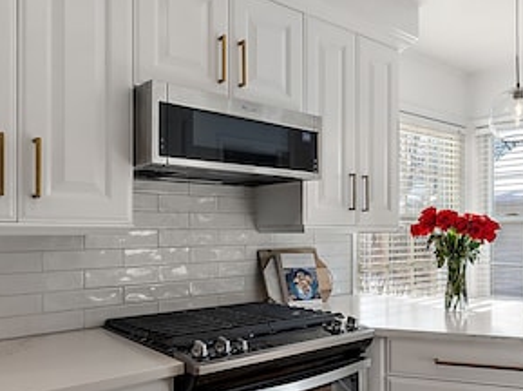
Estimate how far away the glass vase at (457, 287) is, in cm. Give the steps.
Endpoints: (456, 257), (456, 311)
True span: about 24.3 cm
Span in the image = 311 - 257 = 54 px
Focal length: about 530 px
Distance from the camera = focal length * true span / span in the image = 530 * 24.3 / 54 = 238.5 cm
